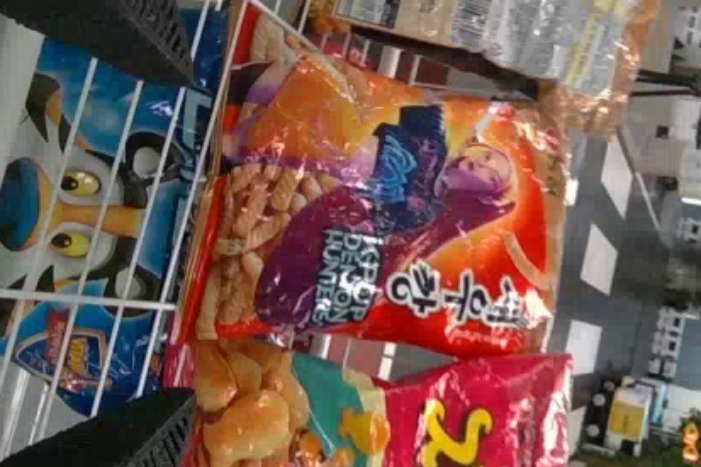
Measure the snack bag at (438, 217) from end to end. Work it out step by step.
Real size ≈ 20.1 cm
Edge pixels: (213, 185), (561, 235)
Size in pixels = √((561 - 213)² + (235 - 185)²) = 352 px
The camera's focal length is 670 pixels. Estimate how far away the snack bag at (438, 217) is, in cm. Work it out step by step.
Distance = focal length × real size / size in pixels = 670 × 20.1 / 352 = 38.3 cm
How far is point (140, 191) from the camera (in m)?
0.415
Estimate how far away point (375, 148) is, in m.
0.351
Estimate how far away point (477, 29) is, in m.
0.387
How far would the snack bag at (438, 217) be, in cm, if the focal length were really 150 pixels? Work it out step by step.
Distance = focal length × real size / size in pixels = 150 × 20.1 / 352 = 8.6 cm
